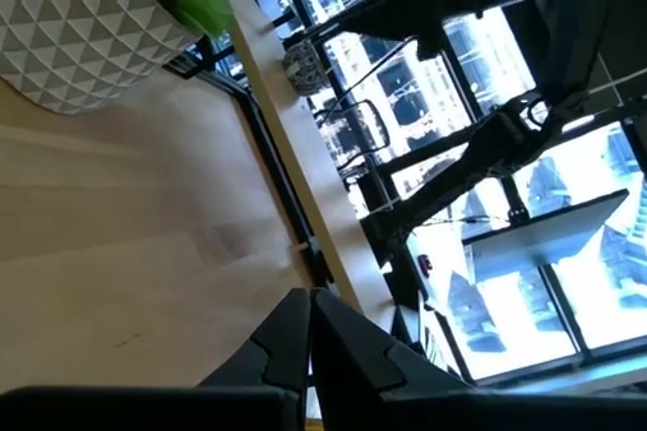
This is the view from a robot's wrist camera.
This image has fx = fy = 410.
how far to the white triangle-patterned pot near <73, 50> from gripper tips in each direction
Tell me briefly. Head 5.6 in left, 3.0 in up and 8.0 in forward.
